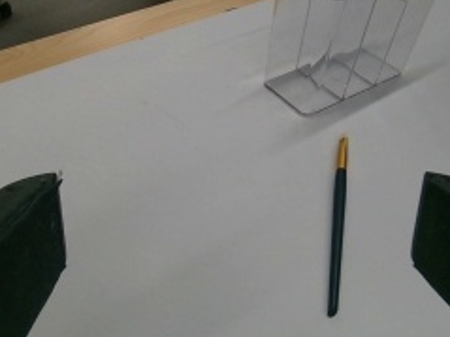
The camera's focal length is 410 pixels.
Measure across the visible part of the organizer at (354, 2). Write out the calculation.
Real span ≈ 13.5 cm
Edges: (270, 48), (430, 6)
Span in the image = √((430 − 270)² + (48 − 6)²) = 165 px
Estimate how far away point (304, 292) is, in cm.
23.2
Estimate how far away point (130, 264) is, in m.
0.244
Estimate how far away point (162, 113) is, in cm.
34.1
